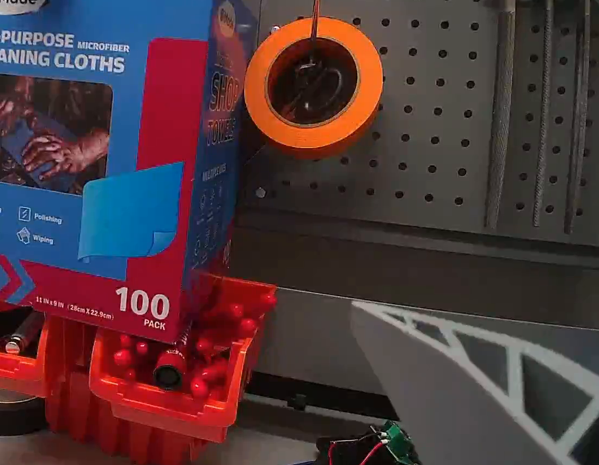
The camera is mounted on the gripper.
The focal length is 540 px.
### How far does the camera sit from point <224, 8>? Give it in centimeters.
approx. 32.5 cm

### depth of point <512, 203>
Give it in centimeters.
approx. 48.6 cm

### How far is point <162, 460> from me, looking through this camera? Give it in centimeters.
approx. 44.5 cm

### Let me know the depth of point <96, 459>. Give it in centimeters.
approx. 44.5 cm

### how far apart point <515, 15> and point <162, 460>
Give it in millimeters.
approx. 483 mm

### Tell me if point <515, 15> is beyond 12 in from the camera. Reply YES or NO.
YES

